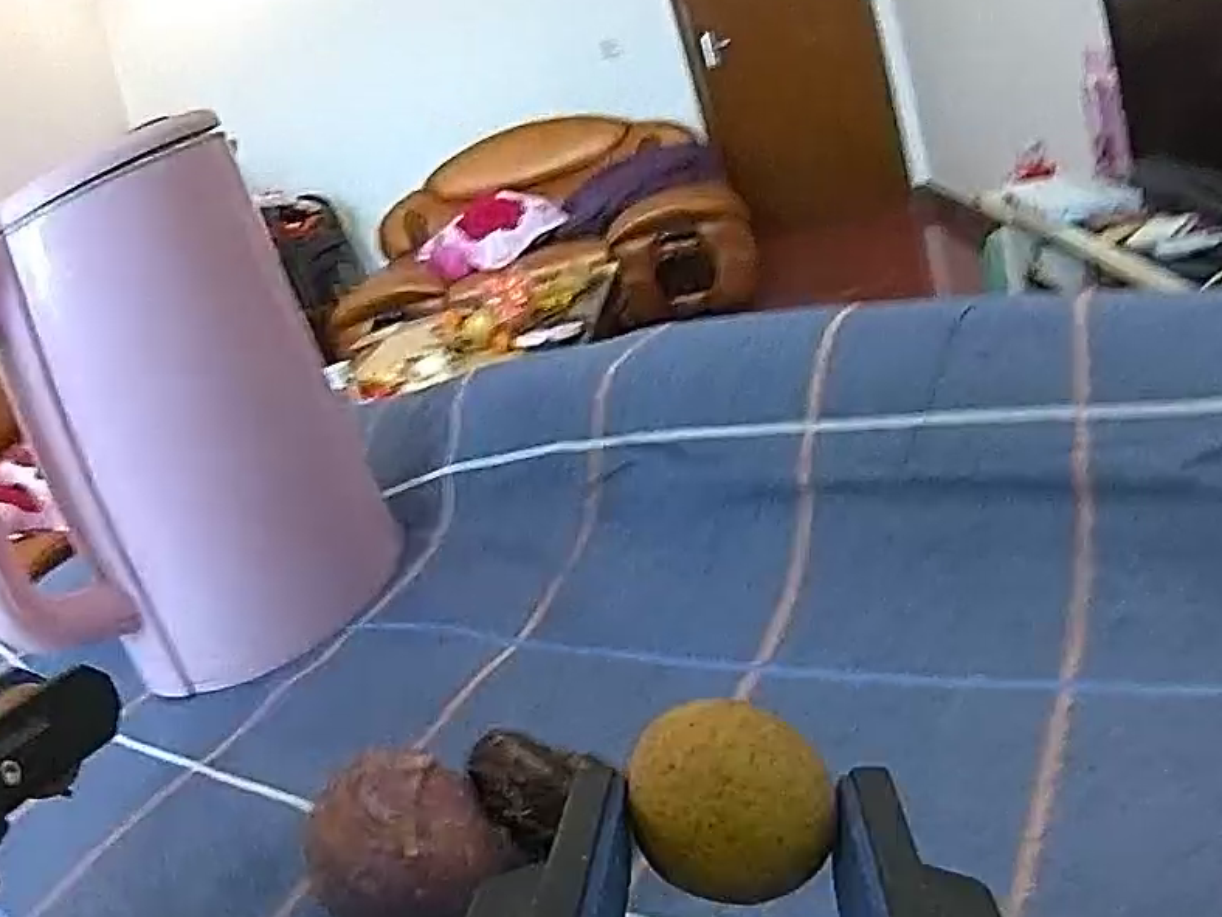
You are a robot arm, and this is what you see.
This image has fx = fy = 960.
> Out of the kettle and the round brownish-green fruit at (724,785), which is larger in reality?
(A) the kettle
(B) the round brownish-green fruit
(A) the kettle
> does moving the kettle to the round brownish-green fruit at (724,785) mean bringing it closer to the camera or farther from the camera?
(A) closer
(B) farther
(A) closer
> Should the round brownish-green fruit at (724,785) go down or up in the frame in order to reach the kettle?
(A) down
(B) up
(B) up
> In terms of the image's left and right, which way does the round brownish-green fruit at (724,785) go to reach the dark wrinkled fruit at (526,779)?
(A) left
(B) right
(A) left
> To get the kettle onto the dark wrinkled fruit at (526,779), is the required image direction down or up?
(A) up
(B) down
(B) down
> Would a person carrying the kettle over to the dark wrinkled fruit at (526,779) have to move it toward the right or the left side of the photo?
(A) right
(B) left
(A) right
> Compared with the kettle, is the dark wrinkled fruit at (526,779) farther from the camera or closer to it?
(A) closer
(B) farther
(A) closer
